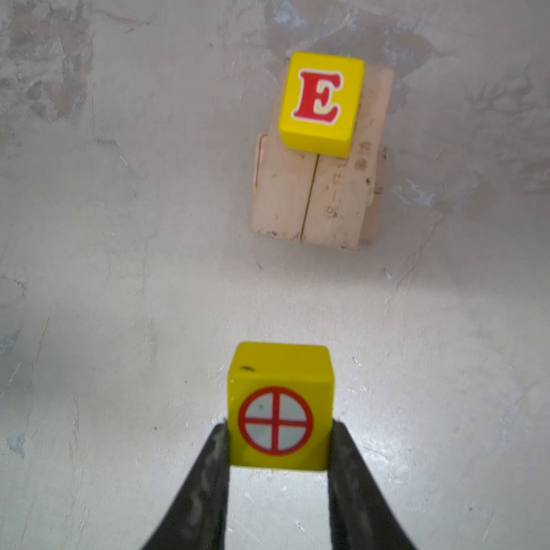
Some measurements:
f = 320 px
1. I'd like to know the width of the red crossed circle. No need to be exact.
About 2 centimetres.
